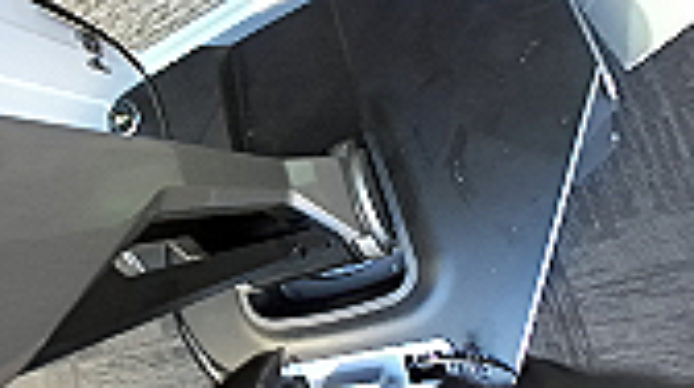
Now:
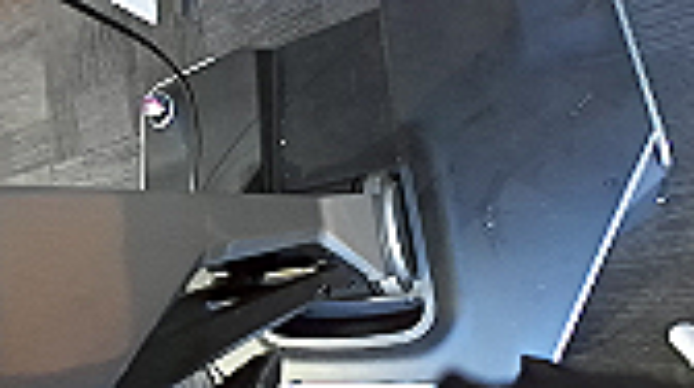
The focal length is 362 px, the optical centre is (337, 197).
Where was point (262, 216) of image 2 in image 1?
[220, 167]
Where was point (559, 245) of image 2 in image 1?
[526, 187]
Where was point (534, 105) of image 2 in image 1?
[485, 59]
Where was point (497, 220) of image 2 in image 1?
[466, 174]
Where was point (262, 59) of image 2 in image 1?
[221, 54]
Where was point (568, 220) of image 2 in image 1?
[530, 163]
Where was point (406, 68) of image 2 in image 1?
[361, 41]
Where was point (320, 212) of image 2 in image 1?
[286, 174]
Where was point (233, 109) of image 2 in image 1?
[198, 106]
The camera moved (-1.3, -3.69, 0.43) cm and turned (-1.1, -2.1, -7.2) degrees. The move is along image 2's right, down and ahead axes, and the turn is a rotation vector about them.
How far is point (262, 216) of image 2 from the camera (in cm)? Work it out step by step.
Match in image 1: (220, 167)
Lens distortion: small
Corrected for the turn = (220, 167) rotated by (1.1, 2.1, 7.2) degrees = (239, 147)
Shift in y = 147 − 216 = -69 px
Pixels from centre = 147 − 197 = -50 px
Depth = (focal length × move down − pixels from centre × move ahead) / shift = (362 × (-3.69) − (-50) × 0.43) / (-69) = (-1335.78 − (-21.5)) / (-69) = -1314.28 / (-69) = 19.0 cm
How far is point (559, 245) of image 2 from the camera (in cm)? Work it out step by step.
Match in image 1: (526, 187)
Lens distortion: small
Corrected for the turn = (526, 187) rotated by (1.1, 2.1, 7.2) degrees = (543, 205)
Shift in y = 205 − 245 = -40 px
Pixels from centre = 205 − 197 = 8 px
Depth = (focal length × move down − pixels from centre × move ahead) / shift = (362 × (-3.69) − 8 × 0.43) / (-40) = (-1335.78 − 3.44) / (-40) = -1339.22 / (-40) = 33.5 cm
